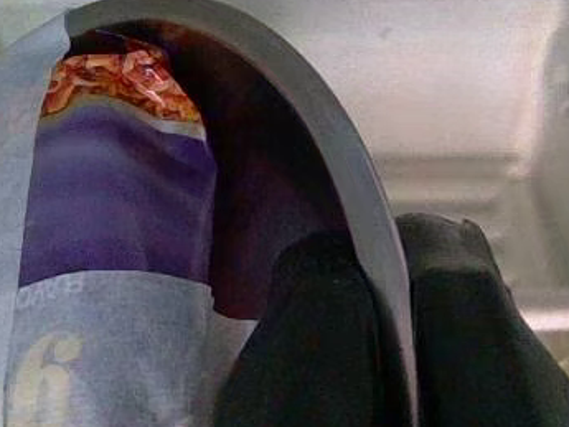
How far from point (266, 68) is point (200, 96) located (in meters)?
0.021

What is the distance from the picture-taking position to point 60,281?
97mm

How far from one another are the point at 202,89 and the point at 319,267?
0.182 feet

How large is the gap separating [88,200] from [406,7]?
303 mm

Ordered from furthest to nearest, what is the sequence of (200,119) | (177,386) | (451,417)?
(200,119) → (177,386) → (451,417)

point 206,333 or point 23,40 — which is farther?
point 23,40

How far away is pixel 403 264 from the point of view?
0.251 ft

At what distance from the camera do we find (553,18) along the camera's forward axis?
0.366 meters

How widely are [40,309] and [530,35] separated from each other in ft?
1.143

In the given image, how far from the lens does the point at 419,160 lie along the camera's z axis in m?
0.441

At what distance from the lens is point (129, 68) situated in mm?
115

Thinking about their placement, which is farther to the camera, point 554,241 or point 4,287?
point 554,241

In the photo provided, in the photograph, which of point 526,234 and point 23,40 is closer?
point 23,40

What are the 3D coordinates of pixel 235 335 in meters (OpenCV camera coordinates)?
(-0.007, 0.018, 0.100)

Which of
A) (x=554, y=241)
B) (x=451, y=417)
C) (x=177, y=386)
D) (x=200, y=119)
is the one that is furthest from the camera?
(x=554, y=241)

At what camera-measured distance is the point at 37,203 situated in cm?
10.6

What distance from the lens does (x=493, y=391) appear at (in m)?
0.060

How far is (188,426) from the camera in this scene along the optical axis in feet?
0.290

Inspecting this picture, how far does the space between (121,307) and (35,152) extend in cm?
3.5

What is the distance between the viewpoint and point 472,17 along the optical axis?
369 mm

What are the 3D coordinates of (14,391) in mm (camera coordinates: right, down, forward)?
(-36, 24, 91)

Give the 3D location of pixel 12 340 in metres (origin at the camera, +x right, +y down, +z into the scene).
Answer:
(-0.038, 0.018, 0.095)

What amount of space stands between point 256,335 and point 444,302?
0.022m
